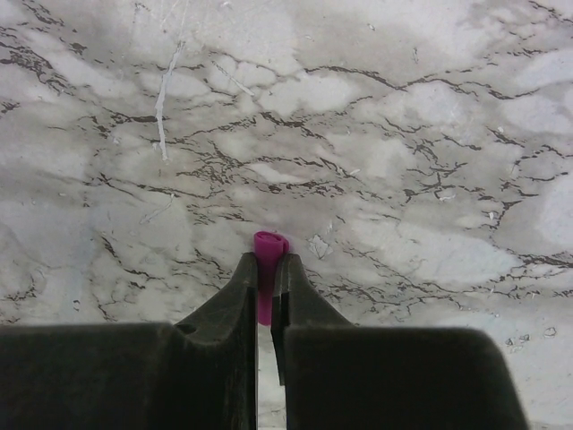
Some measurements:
Query: Which is the more faraway one, the surface at (528,69) or the surface at (297,304)?
(A) the surface at (297,304)
(B) the surface at (528,69)
Result: (B)
Query: Is the distance from the camera to the surface at (551,292) greater than the distance to the surface at (58,27)?
(A) Yes
(B) No
Result: (A)
Query: Could you estimate how far the surface at (128,55) is from the camera?
(A) 19.9 cm
(B) 12.4 cm
Result: (B)
Query: For the log: distance between the surface at (528,69) and the surface at (551,292)?
(A) 40.6 cm
(B) 82.0 cm
(C) 20.1 cm
(D) 9.9 cm
Result: (D)
Query: Where along the depth axis is the surface at (113,44), counting from the camera?
(A) 49.3 cm
(B) 24.6 cm
(C) 6.1 cm
(D) 12.2 cm
Result: (D)
